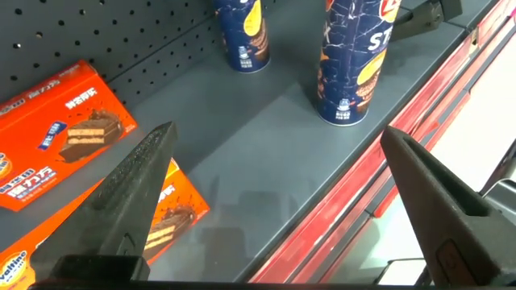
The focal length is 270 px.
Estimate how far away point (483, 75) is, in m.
1.439
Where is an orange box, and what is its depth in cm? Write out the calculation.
Location: (63, 121)
Opposite edges: (19, 95), (73, 171)
Size in the image = sqrt((73 - 19)**2 + (171 - 95)**2) = 93 px
Real size ~ 10.9 cm
Distance = focal length * real size / size in the image = 270 * 10.9 / 93 = 31.6 cm
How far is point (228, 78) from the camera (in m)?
0.411
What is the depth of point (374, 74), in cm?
27.8
